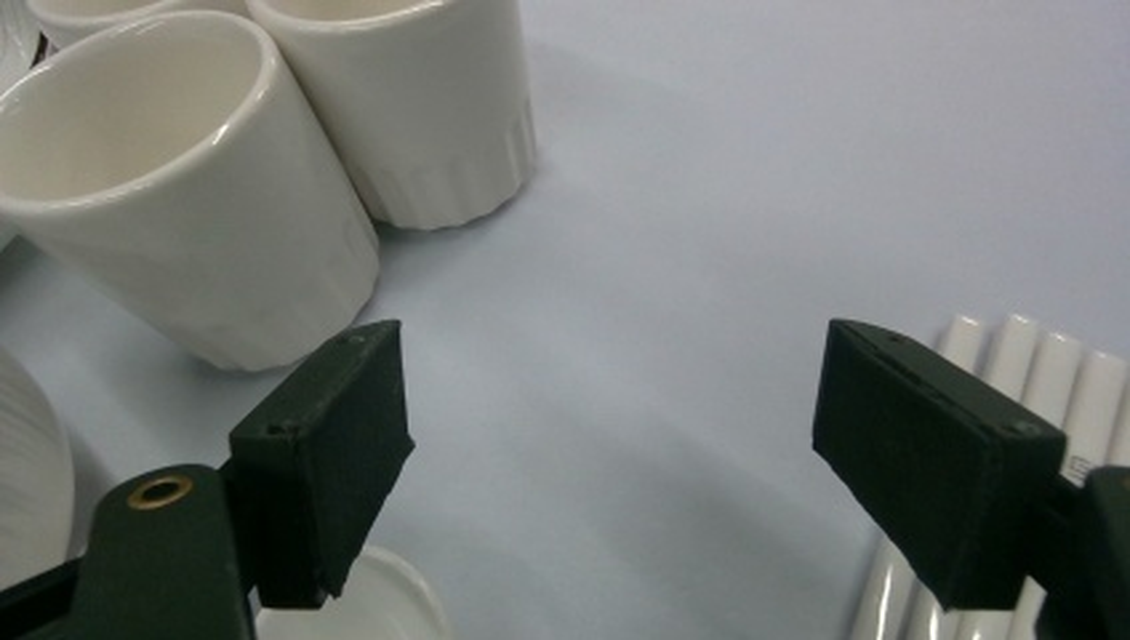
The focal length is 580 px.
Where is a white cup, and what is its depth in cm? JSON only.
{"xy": [174, 182], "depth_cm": 10.4}
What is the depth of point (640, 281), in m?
0.16
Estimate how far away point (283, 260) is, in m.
0.13
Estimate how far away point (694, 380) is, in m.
0.14
